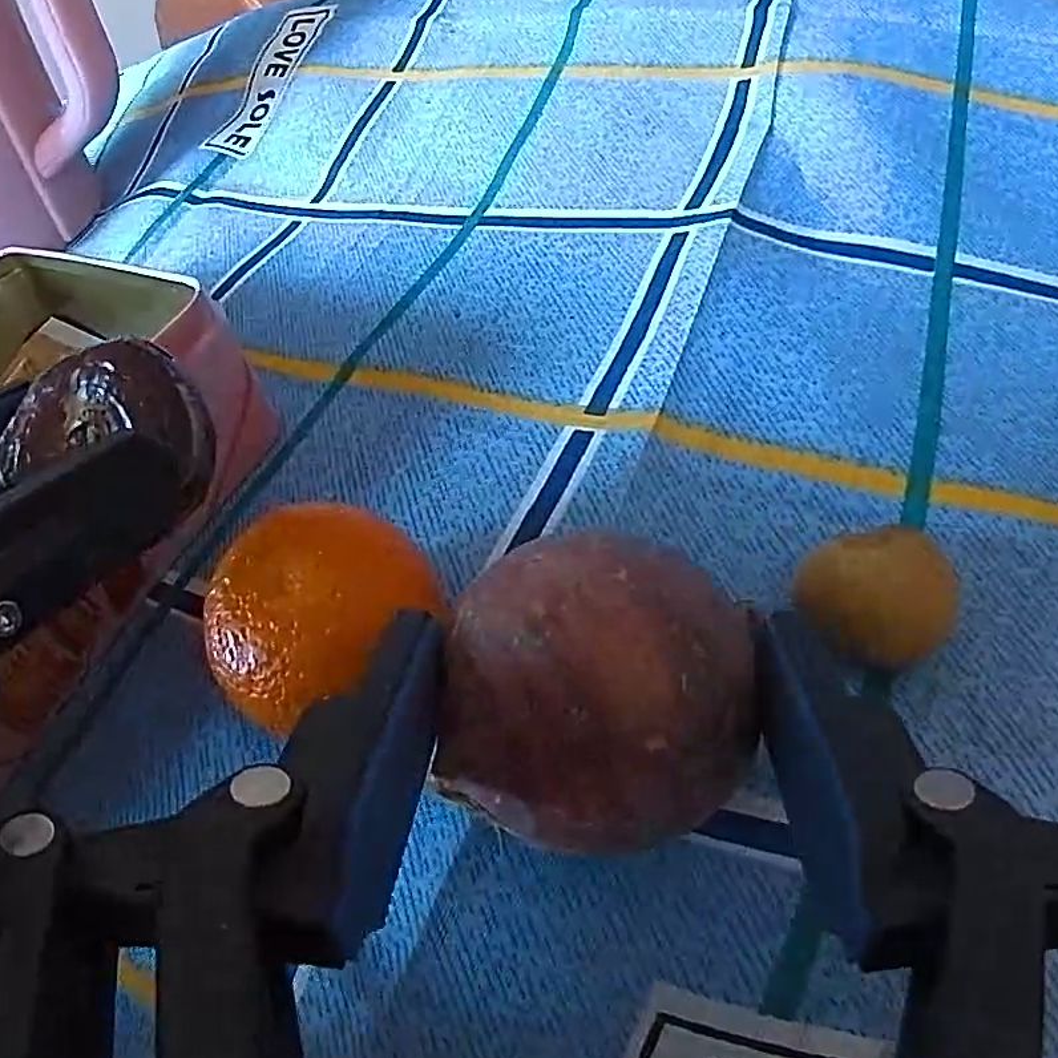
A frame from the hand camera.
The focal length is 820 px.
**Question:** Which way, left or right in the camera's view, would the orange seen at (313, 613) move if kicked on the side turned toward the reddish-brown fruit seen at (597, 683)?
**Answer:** Left.

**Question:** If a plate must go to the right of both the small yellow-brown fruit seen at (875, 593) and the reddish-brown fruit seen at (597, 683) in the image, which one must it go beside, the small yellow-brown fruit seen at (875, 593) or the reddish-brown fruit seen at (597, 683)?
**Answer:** The small yellow-brown fruit.

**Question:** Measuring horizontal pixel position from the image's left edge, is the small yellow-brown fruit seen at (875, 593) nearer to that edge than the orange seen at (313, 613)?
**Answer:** No.

